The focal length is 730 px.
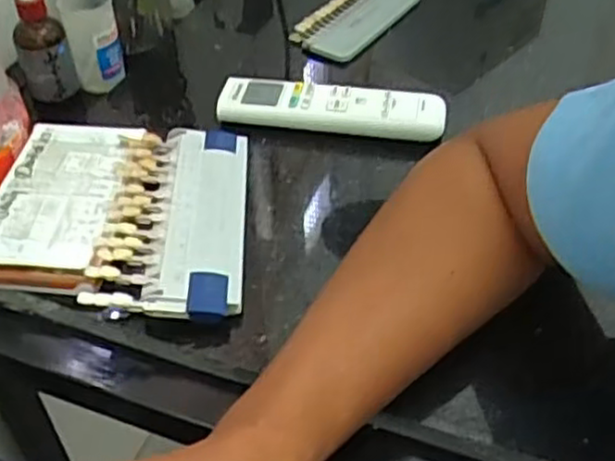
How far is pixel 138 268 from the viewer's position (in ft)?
1.494

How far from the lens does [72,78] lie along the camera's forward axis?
0.637 metres

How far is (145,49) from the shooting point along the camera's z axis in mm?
724

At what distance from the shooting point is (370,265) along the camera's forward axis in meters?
0.406

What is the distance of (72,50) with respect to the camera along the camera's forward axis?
63.0 cm

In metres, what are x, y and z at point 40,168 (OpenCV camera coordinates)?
(-0.190, -0.044, 0.523)

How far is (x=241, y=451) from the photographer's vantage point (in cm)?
33.1

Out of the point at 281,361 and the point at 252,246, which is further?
the point at 252,246

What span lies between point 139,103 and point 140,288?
34.3 centimetres

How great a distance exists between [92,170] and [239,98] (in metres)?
0.137

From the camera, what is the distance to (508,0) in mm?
1409

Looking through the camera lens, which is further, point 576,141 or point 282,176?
point 282,176

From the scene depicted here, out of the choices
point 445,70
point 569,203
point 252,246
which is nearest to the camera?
point 569,203

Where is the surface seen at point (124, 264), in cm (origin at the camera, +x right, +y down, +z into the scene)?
(-11.3, 2.1, 45.5)

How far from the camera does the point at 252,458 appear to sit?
32.8 cm

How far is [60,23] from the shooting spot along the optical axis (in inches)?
24.23

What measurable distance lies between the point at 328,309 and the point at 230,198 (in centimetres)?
15.5

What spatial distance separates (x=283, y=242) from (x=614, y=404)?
22.6 cm

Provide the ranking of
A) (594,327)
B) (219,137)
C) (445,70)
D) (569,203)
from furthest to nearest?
1. (445,70)
2. (219,137)
3. (594,327)
4. (569,203)

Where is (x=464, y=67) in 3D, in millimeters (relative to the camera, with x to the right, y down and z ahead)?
(321, -334, 1497)

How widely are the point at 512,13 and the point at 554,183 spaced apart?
1.200 meters

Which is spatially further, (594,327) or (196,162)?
(196,162)

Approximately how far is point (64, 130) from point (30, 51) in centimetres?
10.1
